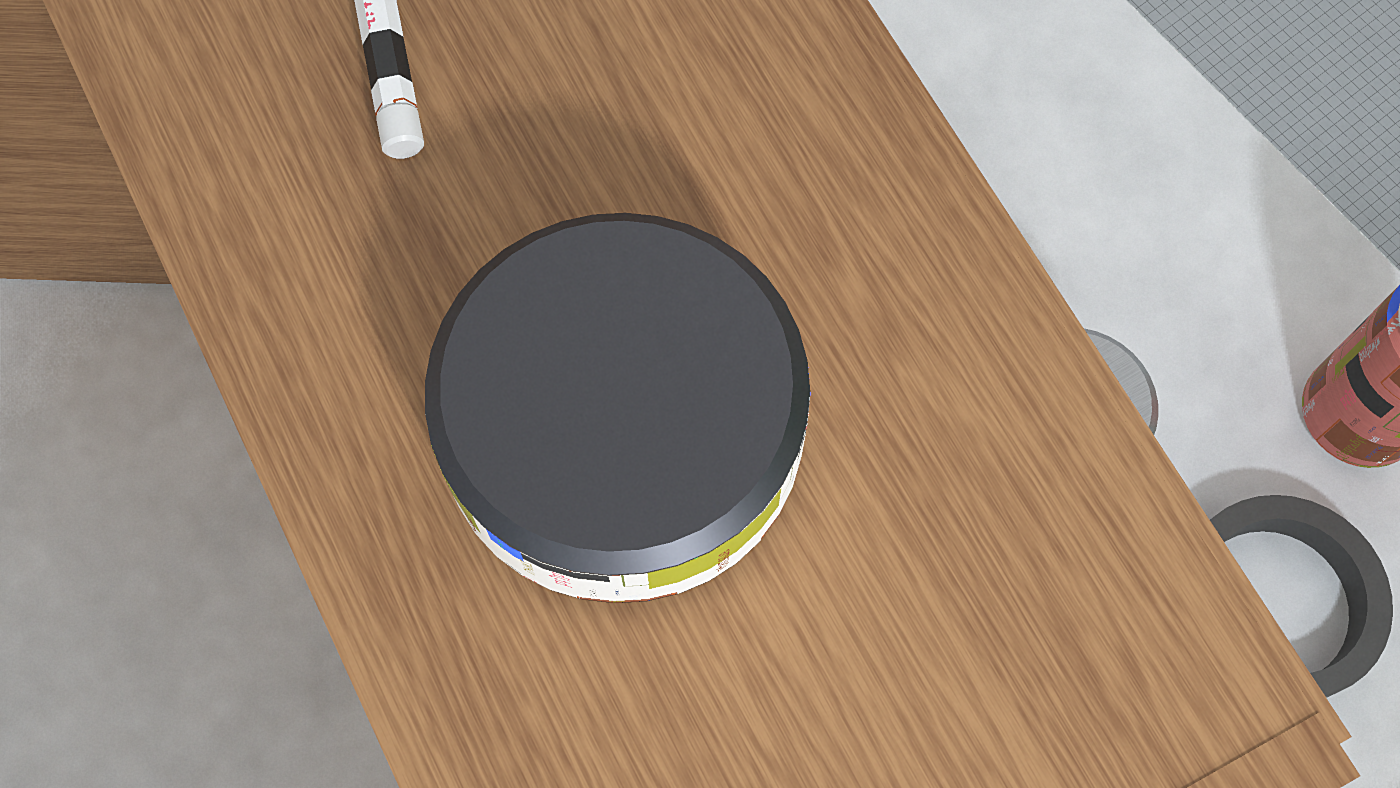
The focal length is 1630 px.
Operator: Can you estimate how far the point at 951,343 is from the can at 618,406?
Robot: I'd say 3.6 inches.
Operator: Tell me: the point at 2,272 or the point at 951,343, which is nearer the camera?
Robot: The closer one is the point at 951,343.
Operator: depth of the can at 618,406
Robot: Maybe 13.9 inches.
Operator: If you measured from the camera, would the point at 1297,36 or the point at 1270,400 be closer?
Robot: Closer: the point at 1270,400
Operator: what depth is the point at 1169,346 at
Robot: 33.5 inches or so.
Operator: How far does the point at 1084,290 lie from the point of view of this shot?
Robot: The point at 1084,290 sits about 33.9 inches away.
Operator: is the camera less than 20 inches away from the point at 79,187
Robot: no
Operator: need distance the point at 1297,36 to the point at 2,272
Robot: They're about 59.6 inches apart.
